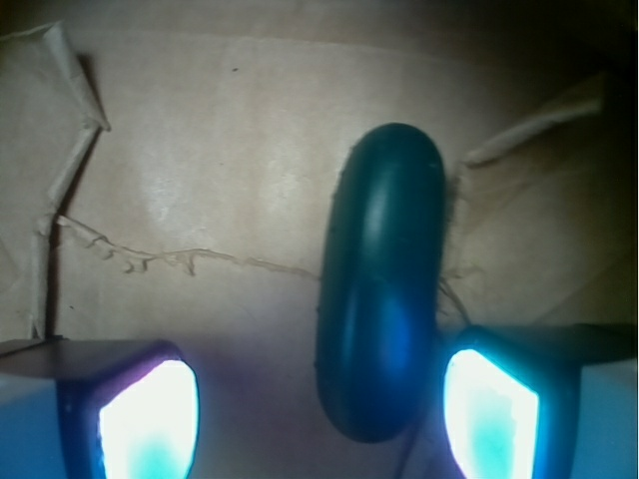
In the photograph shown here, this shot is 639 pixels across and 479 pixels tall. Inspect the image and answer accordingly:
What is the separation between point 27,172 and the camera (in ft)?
0.300

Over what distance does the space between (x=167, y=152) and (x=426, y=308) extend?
0.078m

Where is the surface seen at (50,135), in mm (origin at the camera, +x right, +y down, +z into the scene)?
(-75, -32, 92)

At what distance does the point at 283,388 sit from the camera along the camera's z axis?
87 millimetres

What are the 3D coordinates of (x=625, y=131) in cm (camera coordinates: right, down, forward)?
(9.0, -3.2, 8.2)

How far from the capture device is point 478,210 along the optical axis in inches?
3.27

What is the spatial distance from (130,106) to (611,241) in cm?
13.9

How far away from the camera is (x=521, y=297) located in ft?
0.265

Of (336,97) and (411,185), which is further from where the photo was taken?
(336,97)

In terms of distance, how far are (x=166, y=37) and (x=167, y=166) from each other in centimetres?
3.8

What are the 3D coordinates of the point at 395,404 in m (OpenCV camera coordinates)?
(0.020, 0.034, 0.068)

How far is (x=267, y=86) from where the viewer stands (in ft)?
0.296

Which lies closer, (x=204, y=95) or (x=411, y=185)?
(x=411, y=185)

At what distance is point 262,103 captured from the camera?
90mm

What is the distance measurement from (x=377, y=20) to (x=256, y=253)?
0.236 feet

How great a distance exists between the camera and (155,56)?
92 mm

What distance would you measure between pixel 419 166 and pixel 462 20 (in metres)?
0.051

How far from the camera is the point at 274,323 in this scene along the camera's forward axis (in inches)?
3.43

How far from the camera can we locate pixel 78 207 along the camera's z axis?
91 mm

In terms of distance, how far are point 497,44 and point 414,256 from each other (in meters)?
0.067
